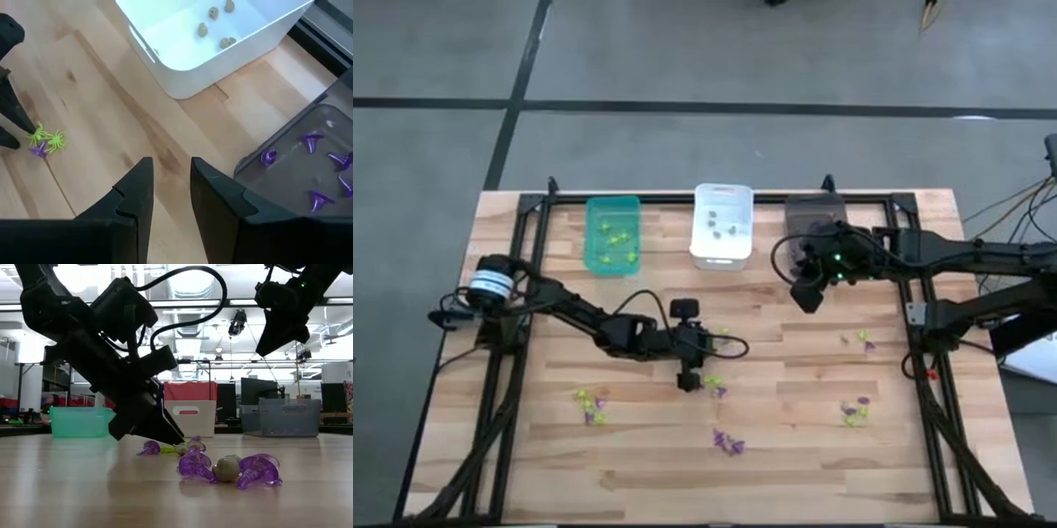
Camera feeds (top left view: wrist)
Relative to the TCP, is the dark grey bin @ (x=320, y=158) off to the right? Yes.
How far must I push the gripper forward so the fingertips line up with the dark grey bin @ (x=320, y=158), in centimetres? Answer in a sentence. In the pointing direction, the distance still to close between the jaws and the dark grey bin @ (x=320, y=158) is 14.0 cm.
